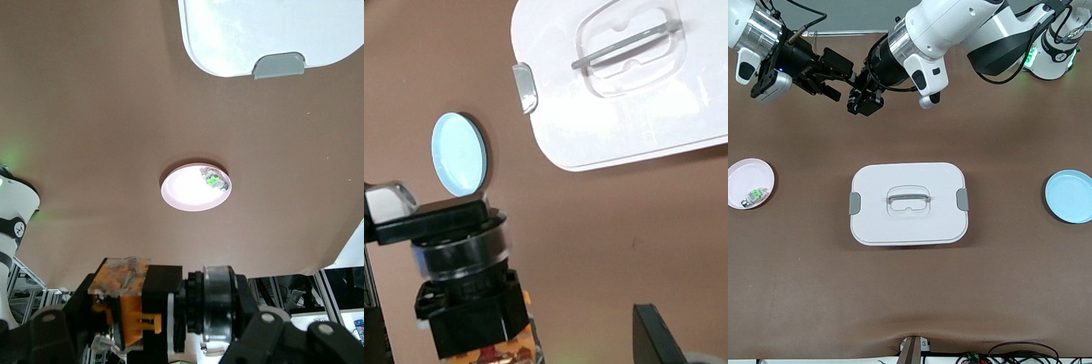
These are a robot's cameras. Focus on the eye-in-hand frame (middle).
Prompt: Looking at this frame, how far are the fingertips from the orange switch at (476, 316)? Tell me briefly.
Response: 1.6 in, roughly.

